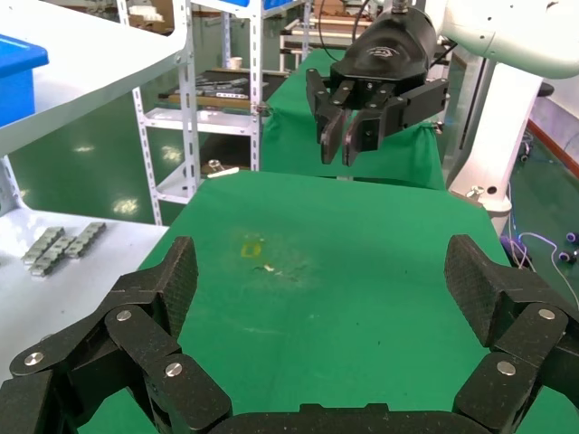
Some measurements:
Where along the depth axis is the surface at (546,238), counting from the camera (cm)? Around 236.4 cm.
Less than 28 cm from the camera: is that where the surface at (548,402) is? No
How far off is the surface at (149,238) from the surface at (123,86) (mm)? Estimated: 415 mm.
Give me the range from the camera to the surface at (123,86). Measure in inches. The depth is 20.3 in.
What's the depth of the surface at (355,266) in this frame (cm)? Approximately 63.9 cm.
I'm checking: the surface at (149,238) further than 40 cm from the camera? Yes
